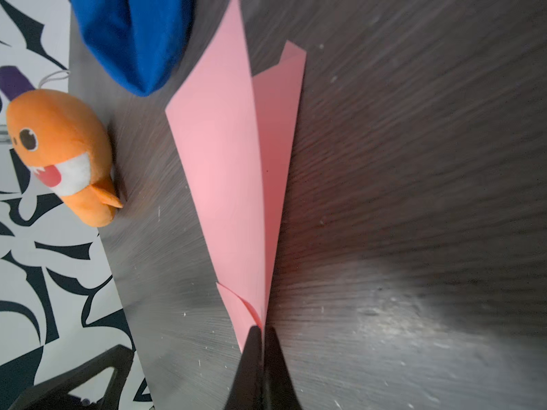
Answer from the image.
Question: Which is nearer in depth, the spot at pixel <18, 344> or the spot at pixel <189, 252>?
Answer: The spot at pixel <189, 252>.

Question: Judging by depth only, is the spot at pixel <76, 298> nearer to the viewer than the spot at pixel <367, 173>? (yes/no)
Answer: No.

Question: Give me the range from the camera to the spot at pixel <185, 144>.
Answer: 7.2 inches.

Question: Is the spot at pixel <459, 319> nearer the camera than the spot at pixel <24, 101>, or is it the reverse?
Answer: The spot at pixel <459, 319>.

